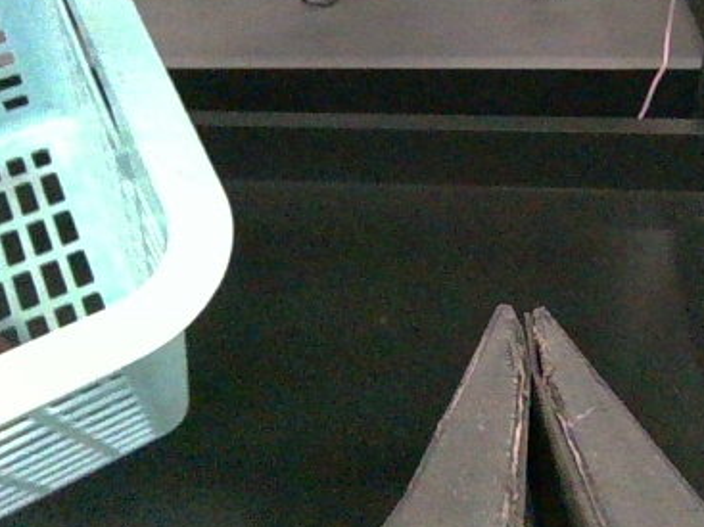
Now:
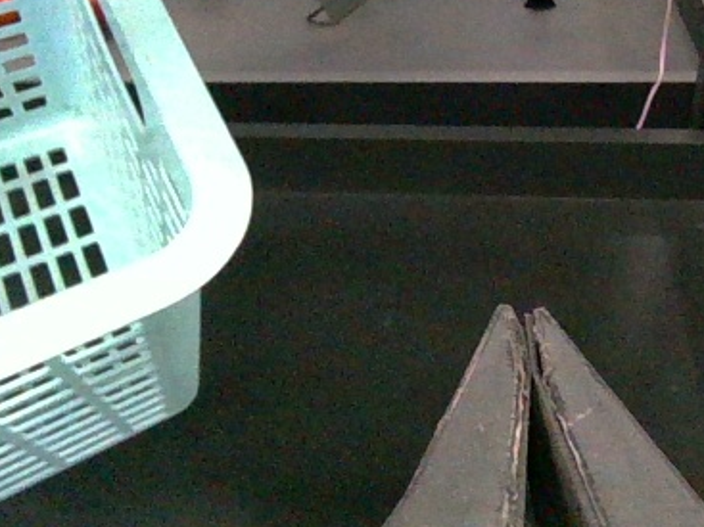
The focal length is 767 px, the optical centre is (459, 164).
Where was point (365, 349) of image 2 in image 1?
[361, 348]
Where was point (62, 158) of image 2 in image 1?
[46, 159]
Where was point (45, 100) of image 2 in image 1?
[26, 99]
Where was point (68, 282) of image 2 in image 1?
[52, 293]
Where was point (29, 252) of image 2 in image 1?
[12, 260]
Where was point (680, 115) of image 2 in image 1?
[684, 103]
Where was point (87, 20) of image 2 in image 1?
[63, 21]
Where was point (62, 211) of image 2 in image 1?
[46, 217]
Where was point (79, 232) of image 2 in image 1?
[64, 239]
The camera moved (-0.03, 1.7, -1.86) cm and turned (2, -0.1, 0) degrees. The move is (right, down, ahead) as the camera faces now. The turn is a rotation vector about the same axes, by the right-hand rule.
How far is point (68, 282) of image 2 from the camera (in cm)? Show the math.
In image 1: (52, 293)
Lens distortion: small
Corrected for the turn = (52, 293) rotated by (-2, 0.1, 0) degrees = (51, 321)
Parallax in y = 321 - 282 = 39 px
Pixels from centre = 321 - 164 = 157 px
Depth = (focal length * move down - pixels from centre * move ahead) / parallax = (767 * 1.7 - 157 * (-1.86)) / 39 = (1303.9 - (-292.02)) / 39 = 1595.92 / 39 = 40.9 cm
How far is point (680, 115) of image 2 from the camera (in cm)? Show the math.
In image 1: (684, 103)
Lens distortion: small
Corrected for the turn = (684, 103) rotated by (-2, 0.1, 0) degrees = (685, 130)
Parallax in y = 130 - 115 = 15 px
Pixels from centre = 130 - 164 = -34 px
Depth = (focal length * move down - pixels from centre * move ahead) / parallax = (767 * 1.7 - (-34) * (-1.86)) / 15 = (1303.9 - 63.24) / 15 = 1240.66 / 15 = 82.7 cm
